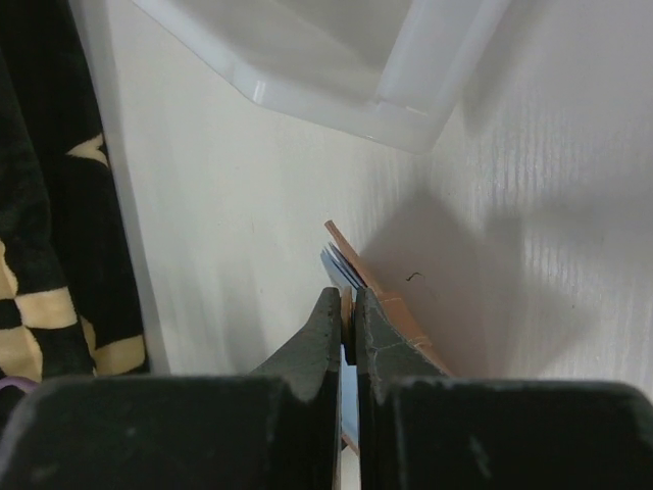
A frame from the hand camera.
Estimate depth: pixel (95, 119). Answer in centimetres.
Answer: 39.7 centimetres
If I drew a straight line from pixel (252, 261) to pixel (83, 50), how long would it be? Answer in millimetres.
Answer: 255 millimetres
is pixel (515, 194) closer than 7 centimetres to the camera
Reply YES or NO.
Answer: NO
